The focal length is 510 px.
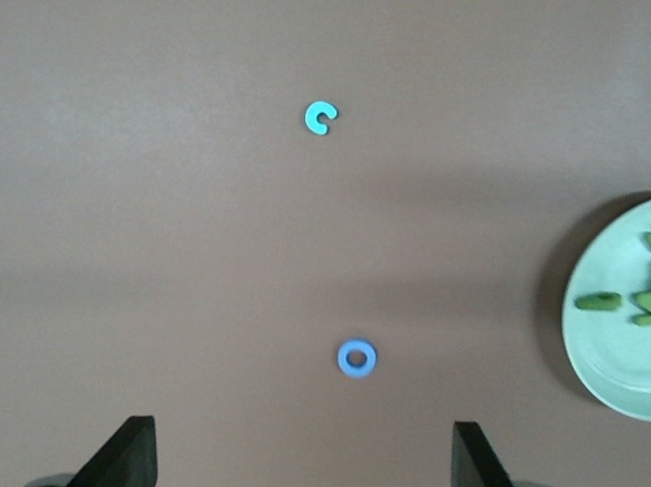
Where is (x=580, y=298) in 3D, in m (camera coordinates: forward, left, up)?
(0.422, -0.217, -0.047)

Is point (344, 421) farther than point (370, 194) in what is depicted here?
Yes

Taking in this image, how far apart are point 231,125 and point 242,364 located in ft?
0.665

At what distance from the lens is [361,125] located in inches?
15.93

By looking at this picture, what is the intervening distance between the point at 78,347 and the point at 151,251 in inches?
4.29

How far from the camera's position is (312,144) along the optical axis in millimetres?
407

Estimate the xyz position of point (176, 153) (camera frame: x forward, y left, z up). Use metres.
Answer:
(0.408, 0.120, 0.072)

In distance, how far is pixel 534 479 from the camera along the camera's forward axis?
18.09 inches

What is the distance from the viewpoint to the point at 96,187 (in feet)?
1.353

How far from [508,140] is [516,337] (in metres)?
0.169

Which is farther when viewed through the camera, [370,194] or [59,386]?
[59,386]

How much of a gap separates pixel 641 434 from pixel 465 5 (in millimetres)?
410

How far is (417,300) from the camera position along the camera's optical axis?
430mm

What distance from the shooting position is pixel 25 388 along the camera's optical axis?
442mm

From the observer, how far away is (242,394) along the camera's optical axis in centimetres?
44.4

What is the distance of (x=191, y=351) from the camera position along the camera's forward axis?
43.7 centimetres

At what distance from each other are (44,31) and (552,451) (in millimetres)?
558

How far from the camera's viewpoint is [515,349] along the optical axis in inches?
17.23

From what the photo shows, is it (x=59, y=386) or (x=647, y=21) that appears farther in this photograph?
(x=59, y=386)

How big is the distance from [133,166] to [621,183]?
40.2 centimetres

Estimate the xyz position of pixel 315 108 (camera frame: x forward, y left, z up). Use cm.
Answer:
(39.5, 0.8, 10.5)
